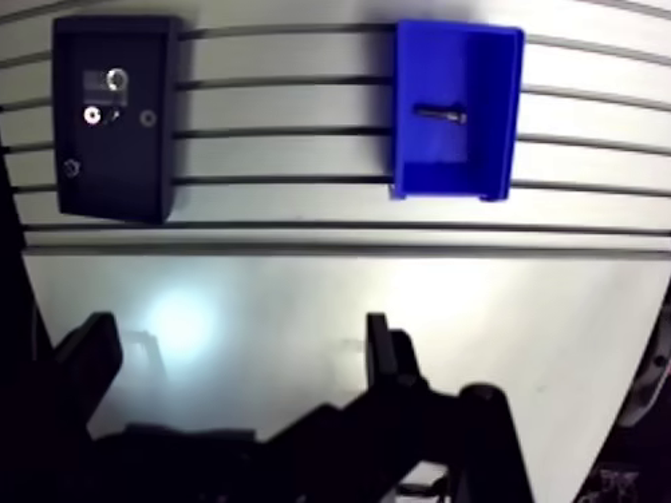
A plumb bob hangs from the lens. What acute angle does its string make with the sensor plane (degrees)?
64
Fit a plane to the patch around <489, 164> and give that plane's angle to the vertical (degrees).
7
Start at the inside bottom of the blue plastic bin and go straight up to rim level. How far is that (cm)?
7.6
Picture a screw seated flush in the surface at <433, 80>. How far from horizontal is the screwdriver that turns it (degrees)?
88
